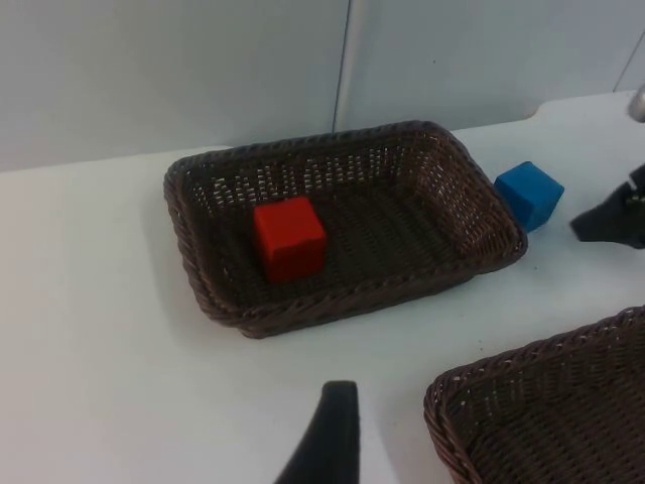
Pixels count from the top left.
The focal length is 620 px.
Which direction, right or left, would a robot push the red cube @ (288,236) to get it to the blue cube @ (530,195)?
Right

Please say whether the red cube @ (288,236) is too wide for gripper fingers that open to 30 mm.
Yes

